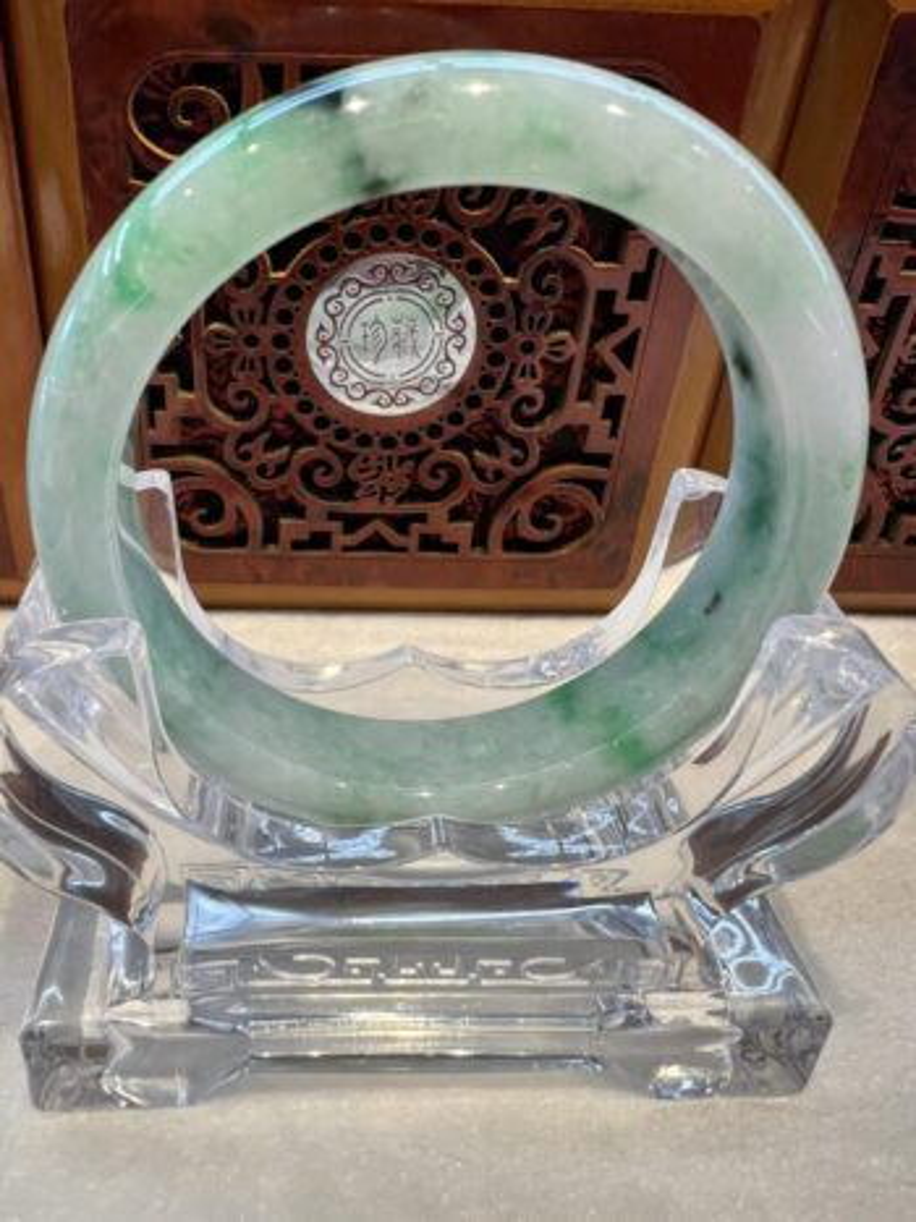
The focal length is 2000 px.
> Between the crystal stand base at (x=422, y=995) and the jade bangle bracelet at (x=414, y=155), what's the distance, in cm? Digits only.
8.0
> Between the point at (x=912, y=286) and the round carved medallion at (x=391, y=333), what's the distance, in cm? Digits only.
6.4
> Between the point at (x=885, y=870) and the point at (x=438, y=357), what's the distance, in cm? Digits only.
8.0
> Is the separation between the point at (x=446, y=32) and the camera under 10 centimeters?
No.
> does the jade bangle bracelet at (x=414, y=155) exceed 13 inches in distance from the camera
No.
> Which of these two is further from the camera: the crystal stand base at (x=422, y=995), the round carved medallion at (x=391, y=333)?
round carved medallion
